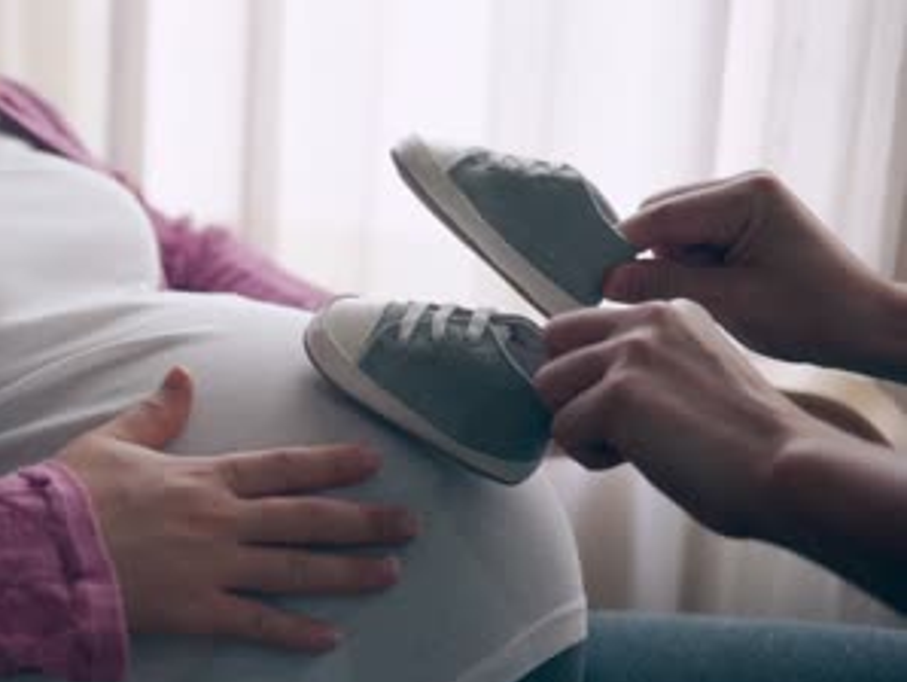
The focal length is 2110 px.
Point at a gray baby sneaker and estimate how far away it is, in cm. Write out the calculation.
Location: (439, 379)
Edges: (315, 318), (549, 430)
Size in pixels = √((549 − 315)² + (430 − 318)²) = 259 px
Real size ≈ 11.5 cm
Distance from the camera = focal length × real size ÷ size in pixels = 2110 × 11.5 ÷ 259 = 93.7 cm
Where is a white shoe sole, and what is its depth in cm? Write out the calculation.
Location: (400, 412)
Edges: (305, 345), (518, 482)
Size in pixels = √((518 − 305)² + (482 − 345)²) = 253 px
Real size ≈ 11.4 cm
Distance from the camera = focal length × real size ÷ size in pixels = 2110 × 11.4 ÷ 253 = 95.1 cm
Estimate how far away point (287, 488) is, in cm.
92.0
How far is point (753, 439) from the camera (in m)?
0.856
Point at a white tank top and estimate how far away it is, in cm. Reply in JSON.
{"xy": [71, 351], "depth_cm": 100.4}
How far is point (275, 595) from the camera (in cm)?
91.4
